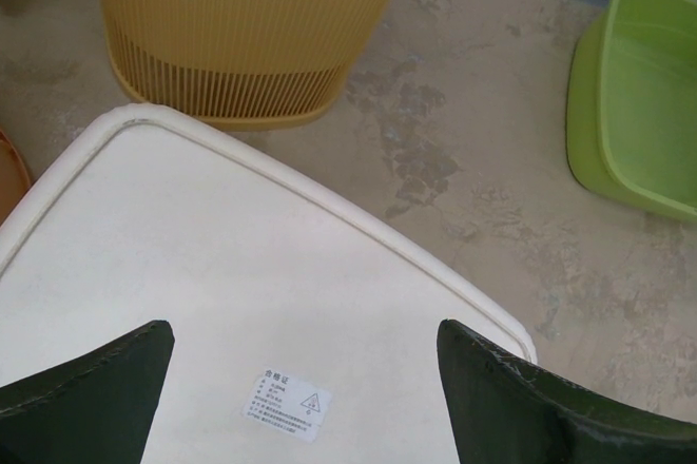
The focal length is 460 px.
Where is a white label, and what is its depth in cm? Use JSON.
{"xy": [287, 406], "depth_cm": 26.5}
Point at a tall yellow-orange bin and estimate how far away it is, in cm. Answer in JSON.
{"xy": [239, 59], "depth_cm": 34.9}
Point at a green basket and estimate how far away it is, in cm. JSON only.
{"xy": [662, 49], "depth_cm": 65.1}
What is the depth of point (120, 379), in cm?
10.9
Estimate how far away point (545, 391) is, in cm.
8.6
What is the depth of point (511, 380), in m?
0.09
